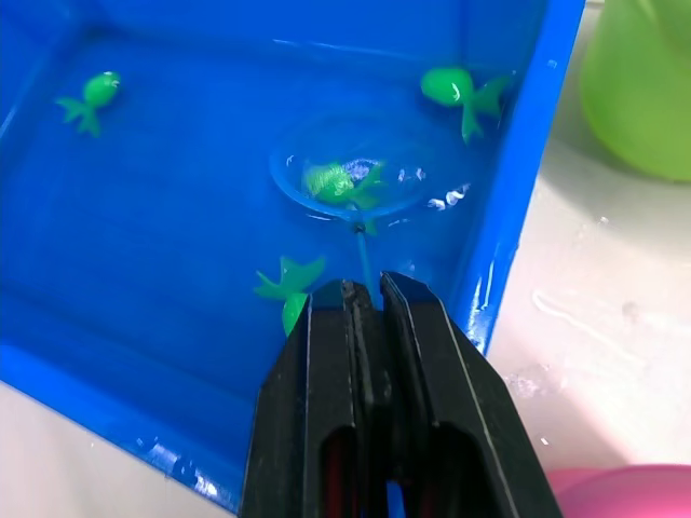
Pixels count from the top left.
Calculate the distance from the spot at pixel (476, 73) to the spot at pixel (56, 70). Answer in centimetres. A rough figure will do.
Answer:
24
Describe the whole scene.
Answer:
A black gripper reaches over a blue tray of water, holding a round blue scoop by its thin handle. Green toy fish are in the tray, and one of them is at the scoop. The tray sits on a wet, pale surface with a green object and a pink object nearby.
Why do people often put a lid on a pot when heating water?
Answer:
A lid keeps the heat in, so the water boils sooner.
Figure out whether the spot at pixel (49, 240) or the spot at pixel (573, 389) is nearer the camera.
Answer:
spot at pixel (573, 389)
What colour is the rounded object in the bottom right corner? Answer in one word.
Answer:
Pink
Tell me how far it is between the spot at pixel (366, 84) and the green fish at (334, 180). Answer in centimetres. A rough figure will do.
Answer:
6
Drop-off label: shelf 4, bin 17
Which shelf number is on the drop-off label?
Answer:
Shelf 4
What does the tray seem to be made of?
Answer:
Shiny plastic
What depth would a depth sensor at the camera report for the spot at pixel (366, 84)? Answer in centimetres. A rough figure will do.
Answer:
21
